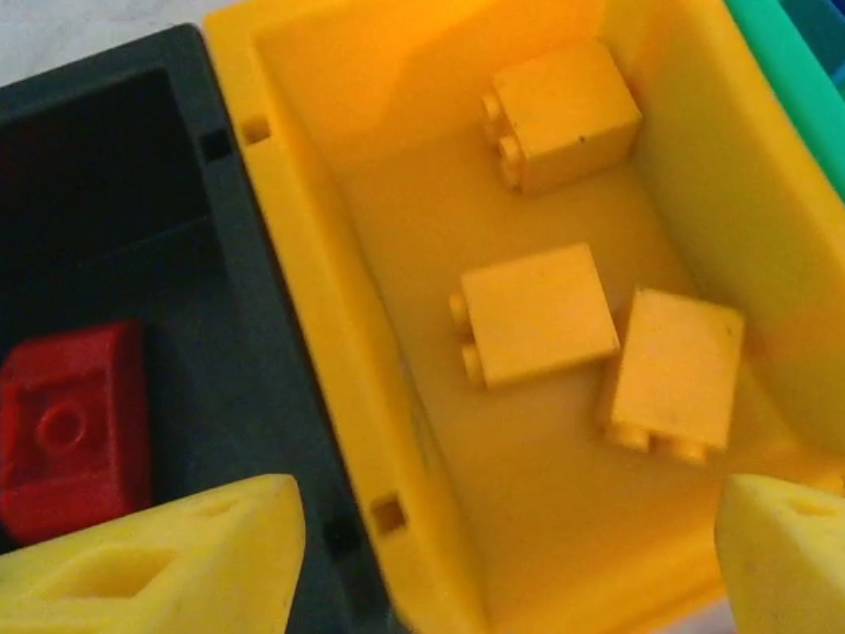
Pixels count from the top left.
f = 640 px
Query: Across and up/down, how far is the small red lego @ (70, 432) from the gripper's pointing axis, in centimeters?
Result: left: 12.5; down: 4.8
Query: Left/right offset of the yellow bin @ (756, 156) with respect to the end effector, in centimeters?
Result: right: 5.9
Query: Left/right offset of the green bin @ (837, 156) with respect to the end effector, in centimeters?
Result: right: 7.5
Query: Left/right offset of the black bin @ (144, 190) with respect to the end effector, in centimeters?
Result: left: 10.9
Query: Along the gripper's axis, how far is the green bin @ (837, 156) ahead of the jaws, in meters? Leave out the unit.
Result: 0.072
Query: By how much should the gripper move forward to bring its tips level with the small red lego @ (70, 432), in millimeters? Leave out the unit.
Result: 74
